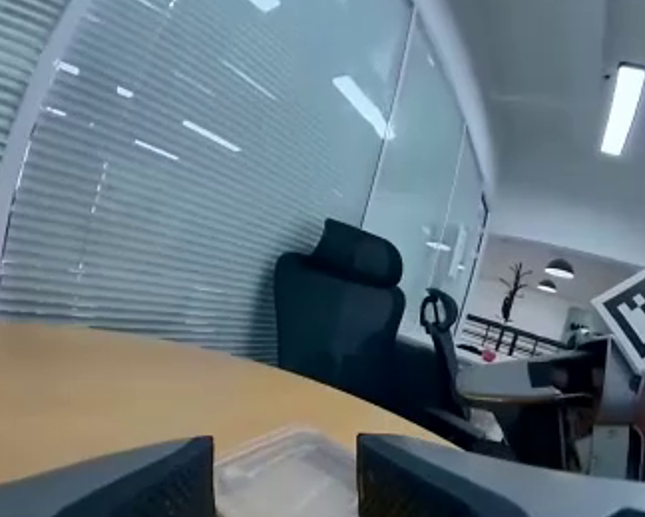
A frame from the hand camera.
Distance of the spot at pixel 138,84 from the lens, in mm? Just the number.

508

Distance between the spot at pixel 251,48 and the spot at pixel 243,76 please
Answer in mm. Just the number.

85

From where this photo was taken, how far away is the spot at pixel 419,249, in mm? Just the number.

1872

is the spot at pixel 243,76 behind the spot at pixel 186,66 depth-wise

yes

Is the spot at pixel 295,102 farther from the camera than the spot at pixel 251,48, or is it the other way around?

spot at pixel 295,102

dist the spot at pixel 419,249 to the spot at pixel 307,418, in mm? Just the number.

1604

